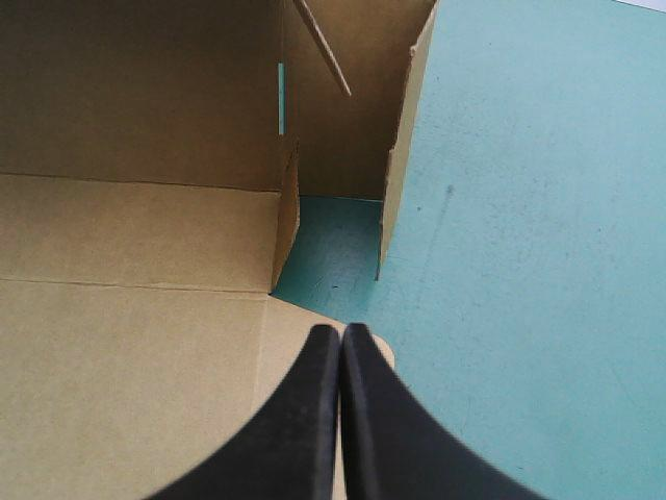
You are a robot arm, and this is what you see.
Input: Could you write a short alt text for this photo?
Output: A dark gripper points toward an open brown cardboard box on a blue-green surface.
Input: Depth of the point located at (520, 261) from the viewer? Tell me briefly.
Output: Looks like 433 mm.
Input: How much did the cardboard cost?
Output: The photo doesn't show what the cardboard cost, so I can't tell.
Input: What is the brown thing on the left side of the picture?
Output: An open cardboard box
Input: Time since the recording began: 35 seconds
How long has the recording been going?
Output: The recording has been going for 35 seconds.
